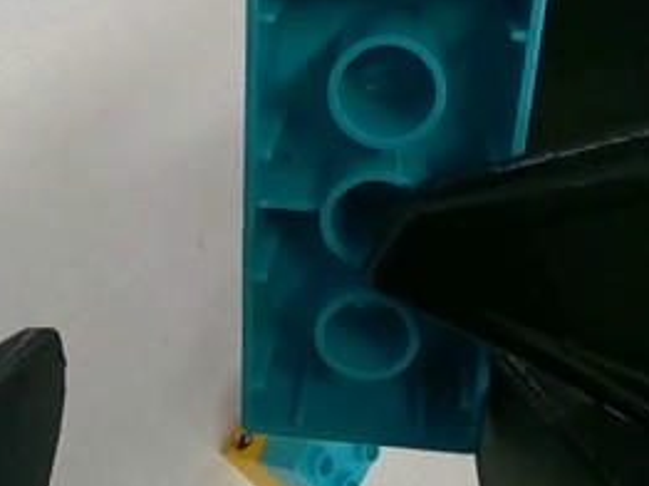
Input: How far is the surface at (70,167) from where the picture was taken, in cm? No need to be exact.
Output: 30 cm
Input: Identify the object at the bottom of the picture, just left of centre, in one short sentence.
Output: It is a small toy brick piece, part yellow with an eye-like mark and part light blue with studs.
Input: distance camera the cyan brick near (382,182)
In cm, please. No need to be exact.
Output: 11 cm
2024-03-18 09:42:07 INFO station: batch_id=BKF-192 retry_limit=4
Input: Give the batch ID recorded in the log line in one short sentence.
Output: The batch ID is BKF-192.
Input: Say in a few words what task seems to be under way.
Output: Picking up or handling toy bricks
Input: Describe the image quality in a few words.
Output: Slightly blurry, with dark shadows
Input: The surface at (330,464) or the surface at (385,278), which one's closer?
Output: the surface at (385,278)
